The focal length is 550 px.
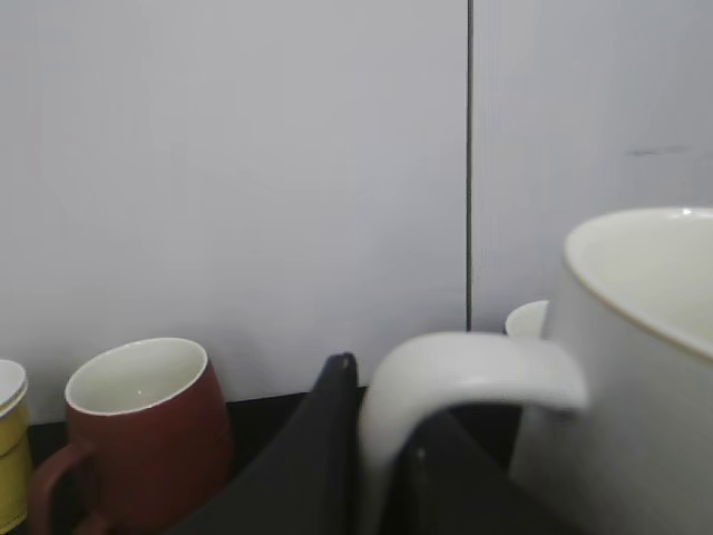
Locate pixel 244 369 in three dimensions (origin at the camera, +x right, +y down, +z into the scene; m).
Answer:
(-0.091, 0.098, 0.447)

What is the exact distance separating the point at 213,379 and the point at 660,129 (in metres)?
0.362

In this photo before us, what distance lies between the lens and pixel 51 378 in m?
0.423

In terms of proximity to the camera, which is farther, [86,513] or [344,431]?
[86,513]

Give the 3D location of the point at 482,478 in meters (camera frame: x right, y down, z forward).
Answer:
(0.017, 0.030, 0.073)

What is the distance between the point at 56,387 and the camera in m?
0.425

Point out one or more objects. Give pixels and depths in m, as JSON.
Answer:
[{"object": "red mug", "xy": [138, 430], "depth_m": 0.287}]

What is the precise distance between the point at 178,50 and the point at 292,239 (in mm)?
149

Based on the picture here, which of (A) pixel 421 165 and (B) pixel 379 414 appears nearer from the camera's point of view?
(B) pixel 379 414

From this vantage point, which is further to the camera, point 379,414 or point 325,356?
point 325,356

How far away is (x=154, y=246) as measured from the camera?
403 mm

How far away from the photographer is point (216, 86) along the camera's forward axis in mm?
365

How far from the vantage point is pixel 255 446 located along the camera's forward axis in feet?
1.269

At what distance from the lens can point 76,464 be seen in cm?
28.1

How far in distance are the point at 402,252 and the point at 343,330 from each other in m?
0.081

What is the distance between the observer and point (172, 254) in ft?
1.334

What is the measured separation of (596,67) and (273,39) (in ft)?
0.734

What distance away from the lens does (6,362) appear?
1.119 ft
